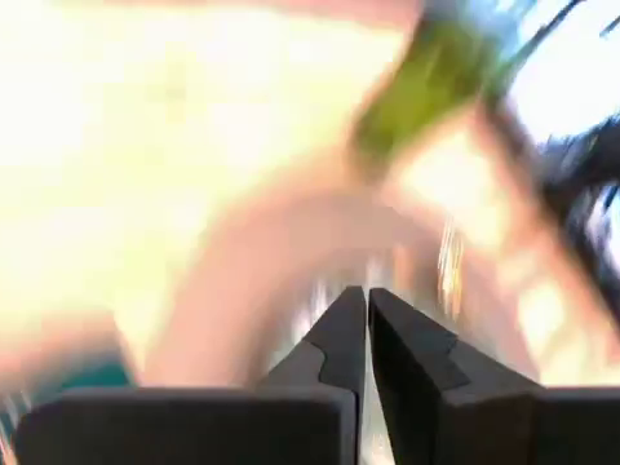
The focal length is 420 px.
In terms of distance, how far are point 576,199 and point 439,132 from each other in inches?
8.96

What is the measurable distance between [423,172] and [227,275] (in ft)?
1.02

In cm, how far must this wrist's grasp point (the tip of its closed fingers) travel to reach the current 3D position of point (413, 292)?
32.6

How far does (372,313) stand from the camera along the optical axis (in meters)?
0.09

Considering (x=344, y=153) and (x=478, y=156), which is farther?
(x=478, y=156)

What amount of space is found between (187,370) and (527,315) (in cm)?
40.6

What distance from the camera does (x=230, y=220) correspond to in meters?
0.36

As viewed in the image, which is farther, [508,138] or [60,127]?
[508,138]

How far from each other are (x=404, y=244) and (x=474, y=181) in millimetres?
210

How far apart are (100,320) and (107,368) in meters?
0.03

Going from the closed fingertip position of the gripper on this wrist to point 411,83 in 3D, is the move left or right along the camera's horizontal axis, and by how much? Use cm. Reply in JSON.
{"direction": "right", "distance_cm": 7.5}

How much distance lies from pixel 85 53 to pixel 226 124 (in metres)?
0.13

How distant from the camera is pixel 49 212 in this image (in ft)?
0.95

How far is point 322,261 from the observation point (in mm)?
382

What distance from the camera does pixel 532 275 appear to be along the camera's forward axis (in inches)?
21.35

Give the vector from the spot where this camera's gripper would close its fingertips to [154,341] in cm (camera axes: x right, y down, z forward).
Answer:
(-11.9, 5.2, 17.3)

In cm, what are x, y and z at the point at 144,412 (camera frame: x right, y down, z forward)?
(-1.3, 1.4, 3.4)

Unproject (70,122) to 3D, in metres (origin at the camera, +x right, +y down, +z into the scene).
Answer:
(-0.182, -0.084, 0.328)

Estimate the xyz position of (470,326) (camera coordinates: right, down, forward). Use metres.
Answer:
(0.172, 0.100, 0.436)

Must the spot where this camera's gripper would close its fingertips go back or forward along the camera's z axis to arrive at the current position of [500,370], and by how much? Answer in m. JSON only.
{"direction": "back", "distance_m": 0.046}

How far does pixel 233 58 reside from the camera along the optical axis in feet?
1.50

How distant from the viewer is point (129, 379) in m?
0.27

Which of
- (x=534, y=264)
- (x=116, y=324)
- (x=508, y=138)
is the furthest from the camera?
(x=508, y=138)

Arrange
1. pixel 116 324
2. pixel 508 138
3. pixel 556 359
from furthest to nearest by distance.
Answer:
1. pixel 508 138
2. pixel 556 359
3. pixel 116 324

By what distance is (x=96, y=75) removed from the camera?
36.1 cm

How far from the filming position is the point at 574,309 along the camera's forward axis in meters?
0.55

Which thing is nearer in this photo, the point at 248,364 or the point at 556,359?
the point at 248,364
